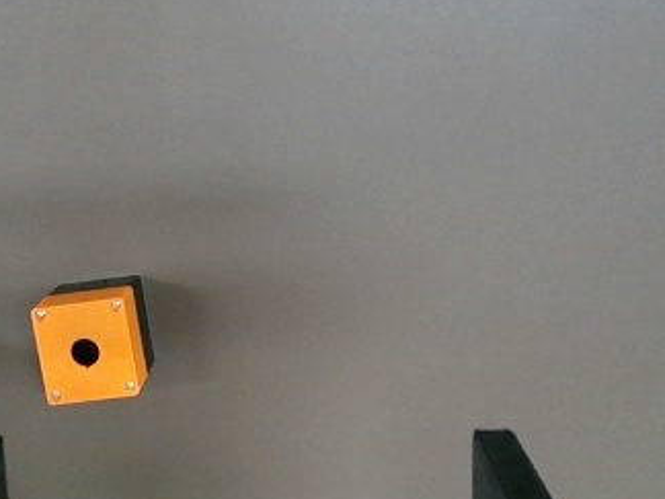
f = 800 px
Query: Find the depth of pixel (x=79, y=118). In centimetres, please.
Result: 61.4 cm
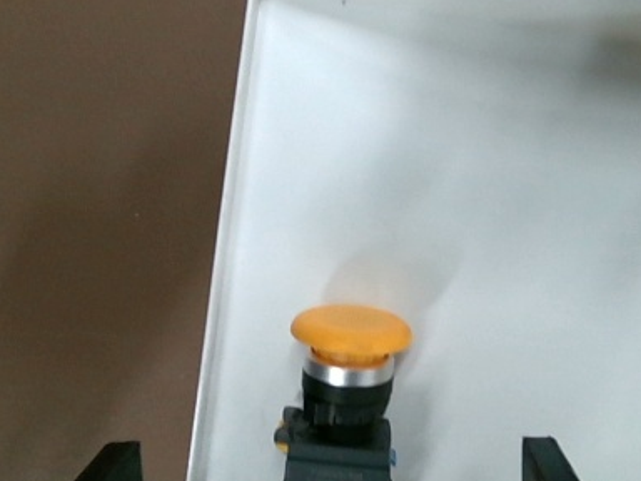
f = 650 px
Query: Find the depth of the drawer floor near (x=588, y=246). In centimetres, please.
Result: 21.3 cm
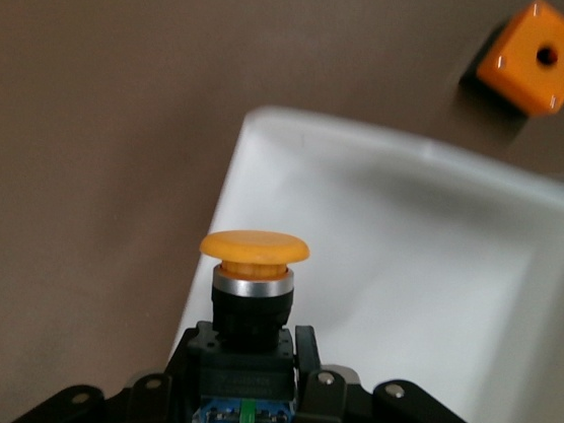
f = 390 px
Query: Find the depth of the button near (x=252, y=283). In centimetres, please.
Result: 12.9 cm
